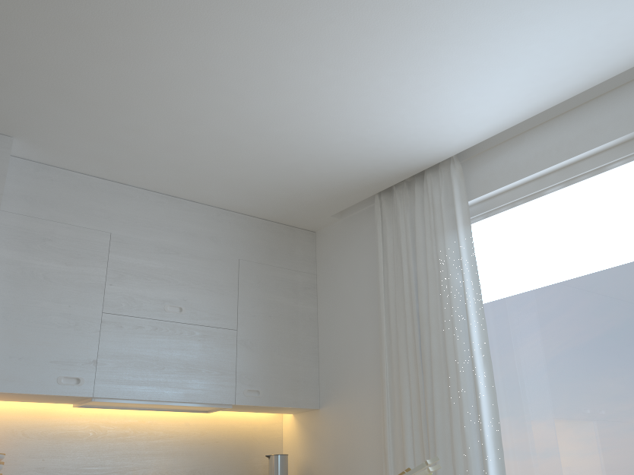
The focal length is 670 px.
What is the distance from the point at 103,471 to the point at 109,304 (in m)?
0.90

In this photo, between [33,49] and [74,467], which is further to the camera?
[74,467]

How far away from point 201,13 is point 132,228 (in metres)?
1.64

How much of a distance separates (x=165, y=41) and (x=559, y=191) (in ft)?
6.41

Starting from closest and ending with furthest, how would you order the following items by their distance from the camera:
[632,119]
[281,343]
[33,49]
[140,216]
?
[33,49] → [632,119] → [140,216] → [281,343]

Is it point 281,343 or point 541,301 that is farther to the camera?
point 281,343

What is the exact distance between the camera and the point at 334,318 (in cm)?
425

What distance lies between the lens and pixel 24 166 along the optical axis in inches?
137

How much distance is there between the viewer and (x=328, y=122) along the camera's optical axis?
3206 millimetres

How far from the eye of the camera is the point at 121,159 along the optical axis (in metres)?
3.52

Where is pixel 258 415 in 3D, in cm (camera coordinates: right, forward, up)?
(-37, 437, -112)

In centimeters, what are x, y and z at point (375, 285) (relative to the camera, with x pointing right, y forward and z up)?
(35, 401, -28)

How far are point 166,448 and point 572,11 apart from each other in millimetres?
3104

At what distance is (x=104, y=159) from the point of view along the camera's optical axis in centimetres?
352

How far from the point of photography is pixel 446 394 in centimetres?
332

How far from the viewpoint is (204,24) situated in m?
2.50

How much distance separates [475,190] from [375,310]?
944 millimetres

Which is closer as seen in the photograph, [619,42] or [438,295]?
[619,42]

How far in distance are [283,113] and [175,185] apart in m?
1.00

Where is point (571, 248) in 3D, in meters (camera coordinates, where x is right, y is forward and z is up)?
(1.19, 3.11, -0.05)

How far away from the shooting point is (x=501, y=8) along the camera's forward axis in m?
2.43

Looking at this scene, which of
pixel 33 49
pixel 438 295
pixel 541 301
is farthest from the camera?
pixel 438 295

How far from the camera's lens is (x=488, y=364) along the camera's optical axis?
3231mm
